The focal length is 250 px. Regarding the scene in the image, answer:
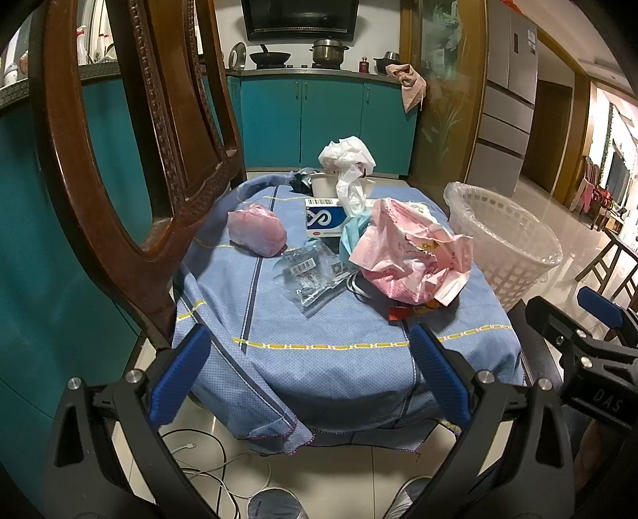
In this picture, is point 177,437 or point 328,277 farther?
point 177,437

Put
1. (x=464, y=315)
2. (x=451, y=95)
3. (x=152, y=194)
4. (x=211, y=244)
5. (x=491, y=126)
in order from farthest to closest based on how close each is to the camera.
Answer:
1. (x=491, y=126)
2. (x=451, y=95)
3. (x=211, y=244)
4. (x=464, y=315)
5. (x=152, y=194)

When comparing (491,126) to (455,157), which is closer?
(455,157)

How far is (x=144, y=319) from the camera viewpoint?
0.552 ft

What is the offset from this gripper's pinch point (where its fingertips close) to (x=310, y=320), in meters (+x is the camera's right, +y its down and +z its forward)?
(0.001, 0.031, 0.119)

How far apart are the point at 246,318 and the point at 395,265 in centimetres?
16.2

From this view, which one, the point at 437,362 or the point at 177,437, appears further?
the point at 177,437

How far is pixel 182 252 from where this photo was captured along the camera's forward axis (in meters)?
0.231

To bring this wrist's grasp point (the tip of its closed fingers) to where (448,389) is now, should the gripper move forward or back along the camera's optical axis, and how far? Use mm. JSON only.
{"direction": "back", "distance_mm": 62}

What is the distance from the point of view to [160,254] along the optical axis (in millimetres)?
195

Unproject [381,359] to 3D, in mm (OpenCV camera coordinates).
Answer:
(67, 96, 211)

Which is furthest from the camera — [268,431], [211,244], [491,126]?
[491,126]

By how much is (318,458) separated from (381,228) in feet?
1.598

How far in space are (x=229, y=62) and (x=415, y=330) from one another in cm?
225.8

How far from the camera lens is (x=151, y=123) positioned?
0.181 meters

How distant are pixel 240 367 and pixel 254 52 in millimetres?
2337

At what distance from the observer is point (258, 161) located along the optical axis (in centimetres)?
173.7

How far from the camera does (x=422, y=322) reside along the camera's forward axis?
24.1cm

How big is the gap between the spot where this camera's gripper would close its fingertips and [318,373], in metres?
0.101

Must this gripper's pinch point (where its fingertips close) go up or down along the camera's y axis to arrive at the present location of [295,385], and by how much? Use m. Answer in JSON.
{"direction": "down", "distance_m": 0.079}

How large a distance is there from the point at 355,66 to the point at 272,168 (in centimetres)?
118.7

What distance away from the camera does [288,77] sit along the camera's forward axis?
4.366 ft

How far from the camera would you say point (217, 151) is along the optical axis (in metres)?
0.346

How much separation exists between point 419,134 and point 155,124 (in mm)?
1807

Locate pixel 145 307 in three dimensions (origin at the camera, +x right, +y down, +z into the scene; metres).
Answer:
(-0.135, 0.041, 0.166)

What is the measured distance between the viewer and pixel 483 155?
4.674ft

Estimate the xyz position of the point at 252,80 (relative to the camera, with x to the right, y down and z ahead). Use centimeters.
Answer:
(-39.6, -121.5, 133.3)
